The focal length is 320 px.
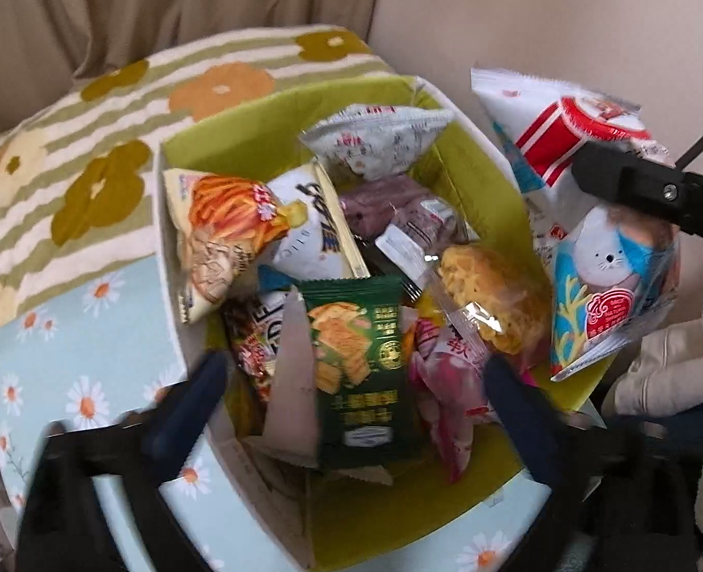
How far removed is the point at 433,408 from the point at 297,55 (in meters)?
0.991

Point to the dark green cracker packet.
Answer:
[356, 367]

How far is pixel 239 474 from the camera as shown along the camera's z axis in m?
0.126

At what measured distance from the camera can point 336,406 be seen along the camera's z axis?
0.509ft

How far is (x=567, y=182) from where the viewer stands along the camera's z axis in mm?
91

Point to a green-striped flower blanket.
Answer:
(73, 156)

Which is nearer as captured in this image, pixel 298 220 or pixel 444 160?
pixel 298 220

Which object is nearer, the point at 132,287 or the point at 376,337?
the point at 376,337

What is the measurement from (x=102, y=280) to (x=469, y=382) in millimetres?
374

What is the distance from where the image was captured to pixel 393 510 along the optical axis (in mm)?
151

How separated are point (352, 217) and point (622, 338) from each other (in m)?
0.187

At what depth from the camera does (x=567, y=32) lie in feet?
1.306

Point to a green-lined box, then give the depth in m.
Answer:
(407, 517), 0.140 m

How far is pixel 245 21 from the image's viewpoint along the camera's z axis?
2.807 feet

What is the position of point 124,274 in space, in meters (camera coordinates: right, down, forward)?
(-0.250, -0.008, 0.285)

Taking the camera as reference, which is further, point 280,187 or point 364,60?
point 364,60

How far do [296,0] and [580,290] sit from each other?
1.367m

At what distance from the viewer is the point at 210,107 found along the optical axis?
0.634 metres

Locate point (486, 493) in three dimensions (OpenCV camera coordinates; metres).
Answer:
(0.070, 0.111, 0.131)

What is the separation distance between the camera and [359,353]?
0.159 meters

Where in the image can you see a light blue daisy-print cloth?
[73,362]
